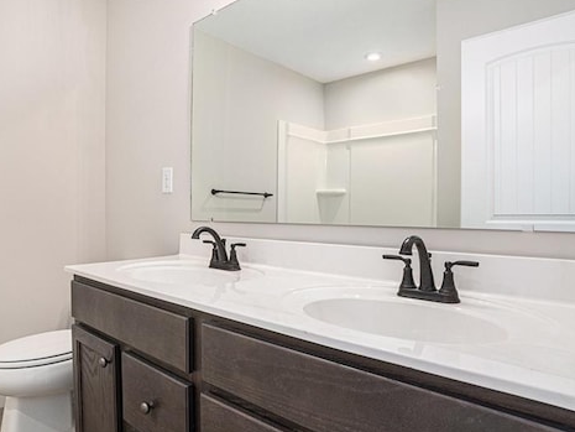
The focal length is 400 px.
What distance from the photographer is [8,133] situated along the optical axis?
1990mm

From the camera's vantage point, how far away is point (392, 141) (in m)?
1.26

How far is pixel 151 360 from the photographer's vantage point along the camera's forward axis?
1.10m

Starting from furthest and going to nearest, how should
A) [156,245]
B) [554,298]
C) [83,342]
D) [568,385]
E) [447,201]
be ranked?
1. [156,245]
2. [83,342]
3. [447,201]
4. [554,298]
5. [568,385]

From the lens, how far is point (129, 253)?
223cm

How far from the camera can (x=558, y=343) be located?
687 mm

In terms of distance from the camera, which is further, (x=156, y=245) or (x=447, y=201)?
(x=156, y=245)

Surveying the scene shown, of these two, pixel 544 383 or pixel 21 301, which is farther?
pixel 21 301

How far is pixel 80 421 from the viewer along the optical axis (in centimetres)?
142

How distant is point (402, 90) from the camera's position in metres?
1.24

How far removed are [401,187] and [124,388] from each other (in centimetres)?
105

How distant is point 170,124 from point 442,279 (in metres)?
1.48

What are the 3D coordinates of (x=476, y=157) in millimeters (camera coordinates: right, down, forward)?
(507, -157, 1102)

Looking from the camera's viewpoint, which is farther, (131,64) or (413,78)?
(131,64)

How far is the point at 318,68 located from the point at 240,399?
1.11 meters

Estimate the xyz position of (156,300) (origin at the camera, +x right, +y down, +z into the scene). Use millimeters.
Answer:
(-366, 234, 1079)

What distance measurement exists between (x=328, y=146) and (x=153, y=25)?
133 cm

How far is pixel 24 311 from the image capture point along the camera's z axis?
2070 millimetres

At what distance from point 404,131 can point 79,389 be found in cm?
145

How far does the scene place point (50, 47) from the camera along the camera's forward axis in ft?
7.04

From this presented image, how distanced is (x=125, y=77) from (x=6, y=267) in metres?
1.23

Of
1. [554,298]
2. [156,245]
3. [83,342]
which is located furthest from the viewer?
[156,245]

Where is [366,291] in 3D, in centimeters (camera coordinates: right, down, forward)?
(21, 20, 108)
